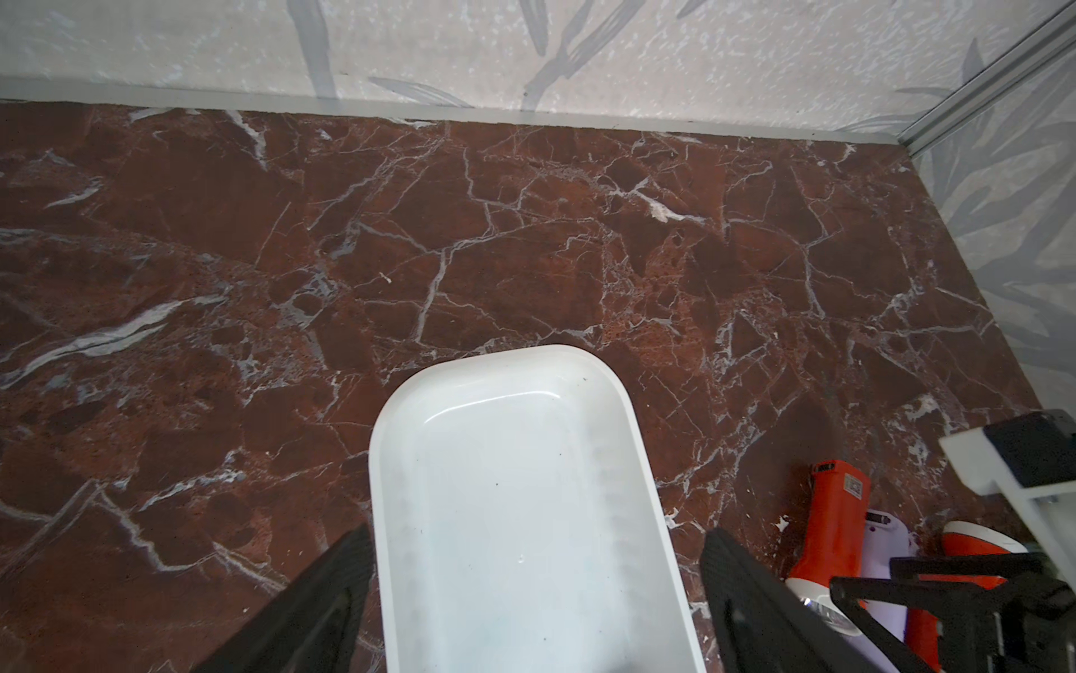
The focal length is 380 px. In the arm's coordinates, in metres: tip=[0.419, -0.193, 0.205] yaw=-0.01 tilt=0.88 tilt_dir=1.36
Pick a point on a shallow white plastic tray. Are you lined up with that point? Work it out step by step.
Shallow white plastic tray: at (528, 576)
Spot straight below the gripper: (473, 514)
Error right in the picture: about 0.041 m
Error up in the picture: about -0.038 m
Picture right, in the arm's axes = (cos(yaw), sin(yaw)) = (cos(-0.01), sin(-0.01)) = (1.000, -0.010)
Picture up, in the arm's axes = (-sin(yaw), cos(yaw)) = (0.010, 1.000)
Move = error right * picture right + error up * picture up = 0.041 * (1.000, -0.010) + (-0.038) * (0.010, 1.000) = (0.041, -0.038) m
Goal = tip + move = (0.419, -0.193) + (0.041, -0.038) = (0.460, -0.231) m
Length of the move = sqrt(0.041^2 + (-0.038)^2) = 0.056 m
Lined up (within 0.02 m)? 0.056 >= 0.02, so no
